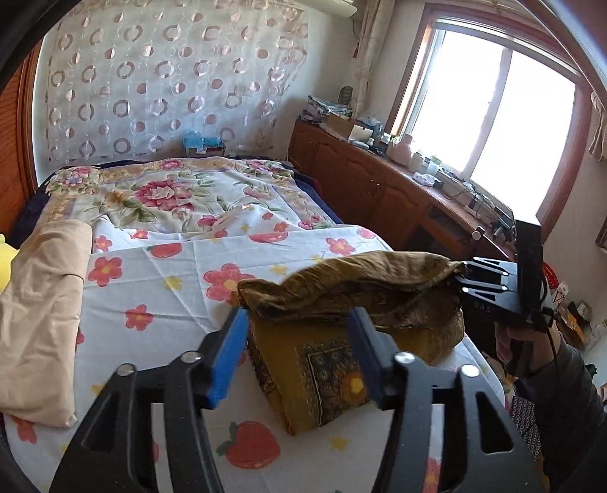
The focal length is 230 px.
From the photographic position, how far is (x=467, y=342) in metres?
0.29

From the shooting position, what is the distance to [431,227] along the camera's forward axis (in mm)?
1135

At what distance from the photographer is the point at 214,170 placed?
1116 mm

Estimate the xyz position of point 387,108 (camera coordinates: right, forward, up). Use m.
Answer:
(0.745, 1.565, 1.221)

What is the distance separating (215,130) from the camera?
1659mm

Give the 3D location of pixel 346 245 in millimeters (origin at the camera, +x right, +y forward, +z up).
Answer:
(86, 414, 18)

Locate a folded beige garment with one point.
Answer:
[41,303]

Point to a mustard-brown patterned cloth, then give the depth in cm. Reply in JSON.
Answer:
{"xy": [341, 349], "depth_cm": 19.4}

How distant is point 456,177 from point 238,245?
1601 mm

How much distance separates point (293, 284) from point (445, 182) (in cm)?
153.6

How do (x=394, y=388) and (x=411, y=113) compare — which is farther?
(x=411, y=113)

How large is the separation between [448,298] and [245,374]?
225 mm

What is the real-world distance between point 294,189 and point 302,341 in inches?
42.38

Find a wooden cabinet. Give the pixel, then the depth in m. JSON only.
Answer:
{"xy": [375, 182], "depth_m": 1.410}

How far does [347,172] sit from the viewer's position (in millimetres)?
1585

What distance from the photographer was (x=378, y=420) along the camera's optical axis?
183 millimetres

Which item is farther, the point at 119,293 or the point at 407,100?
the point at 407,100

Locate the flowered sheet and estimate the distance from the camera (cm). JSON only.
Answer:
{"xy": [151, 288], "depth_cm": 23.8}

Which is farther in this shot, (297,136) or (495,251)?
(297,136)

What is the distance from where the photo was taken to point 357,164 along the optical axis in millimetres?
1503

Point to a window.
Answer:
[493,125]

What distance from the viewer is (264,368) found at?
0.622 feet
